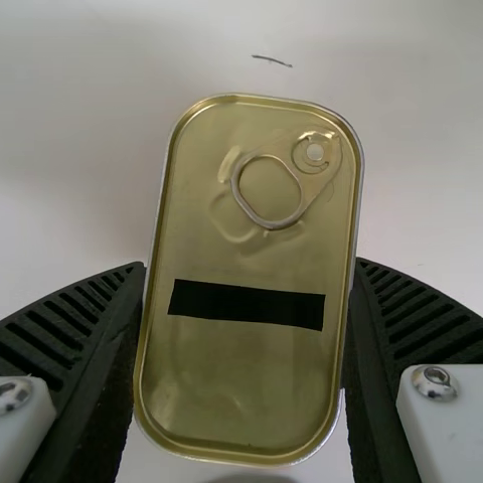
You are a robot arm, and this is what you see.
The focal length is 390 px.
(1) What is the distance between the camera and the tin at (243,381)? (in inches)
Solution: 4.3 inches.
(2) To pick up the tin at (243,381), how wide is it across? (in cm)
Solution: 5.8 centimetres.
